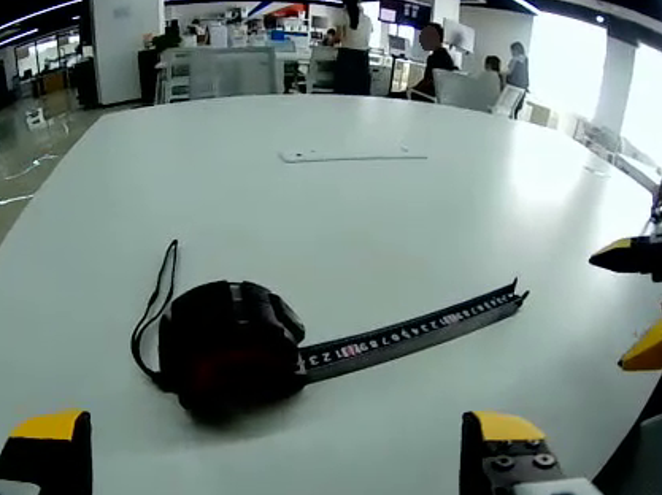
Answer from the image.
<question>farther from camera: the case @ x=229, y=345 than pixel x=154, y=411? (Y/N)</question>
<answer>N</answer>
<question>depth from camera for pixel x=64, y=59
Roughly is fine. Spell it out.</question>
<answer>three hundred seventy-seven centimetres</answer>
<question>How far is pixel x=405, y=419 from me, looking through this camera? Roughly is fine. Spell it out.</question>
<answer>twenty-one centimetres</answer>
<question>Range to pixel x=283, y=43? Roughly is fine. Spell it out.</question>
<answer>three hundred eighty-eight centimetres</answer>
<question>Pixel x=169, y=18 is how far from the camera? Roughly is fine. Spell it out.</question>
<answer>four hundred fifty-three centimetres</answer>
